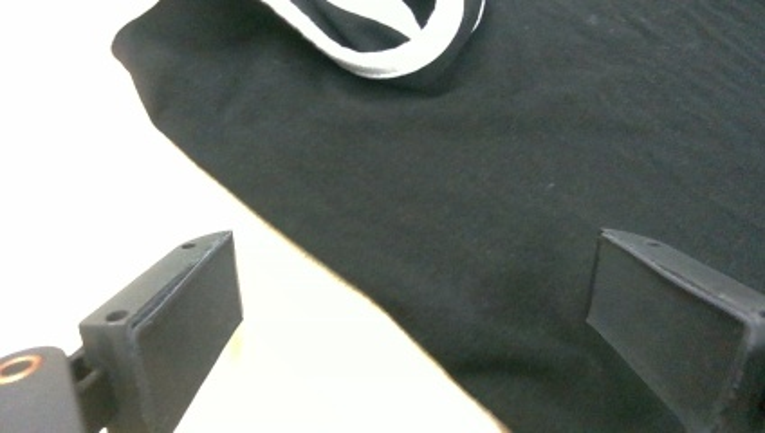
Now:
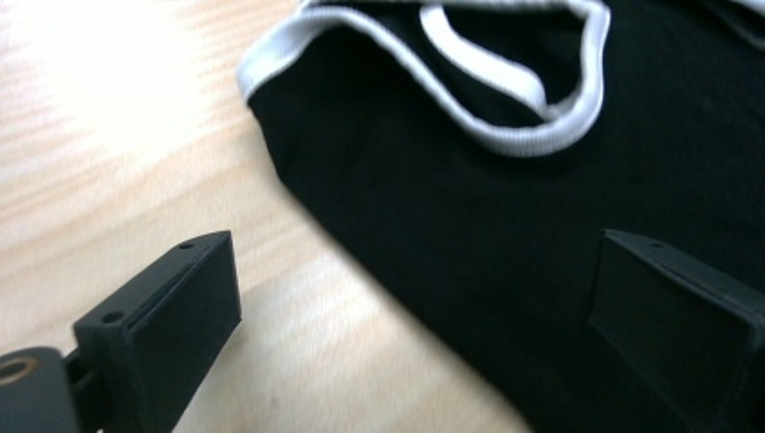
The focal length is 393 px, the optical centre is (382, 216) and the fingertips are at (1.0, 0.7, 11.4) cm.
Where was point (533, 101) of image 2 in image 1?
[401, 25]
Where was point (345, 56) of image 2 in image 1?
[212, 2]
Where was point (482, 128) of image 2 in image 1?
[348, 55]
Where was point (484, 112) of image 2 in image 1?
[351, 40]
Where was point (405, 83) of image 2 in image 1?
[272, 20]
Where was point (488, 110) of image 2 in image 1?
[355, 38]
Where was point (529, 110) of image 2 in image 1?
[396, 33]
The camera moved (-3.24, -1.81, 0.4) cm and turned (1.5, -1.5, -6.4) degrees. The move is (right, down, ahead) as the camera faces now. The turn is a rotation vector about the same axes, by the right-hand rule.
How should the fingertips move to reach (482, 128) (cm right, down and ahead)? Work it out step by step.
Match in image 1: (348, 55)
Lens distortion: small
Corrected for the turn = (348, 55) rotated by (-1.5, 1.5, 6.4) degrees = (376, 65)
Parallax in x = 376 - 482 = -106 px
Pixels from centre = 376 - 382 = -6 px
Depth = (focal length × move right - pixels from centre × move ahead) / parallax = (393 × (-3.24) - (-6) × 0.4) / (-106) = (-1273.32 - (-2.4)) / (-106) = -1270.92 / (-106) = 12.0 cm
Right of the camera = (x - centre x) × depth / focal length = (482 - 382) × 12.0 / 393 = 3.1 cm
Down from the camera = (y - centre y) × depth / focal length = (128 - 216) × 12.0 / 393 = -2.7 cm
From the fingertips = (right, down, depth) - fingertips = (3.1, -2.7, 12.0) - (1.0, 0.7, 11.4) = (2.1, -3.4, 0.6) cm
Would the fingertips close on that exact spot? no
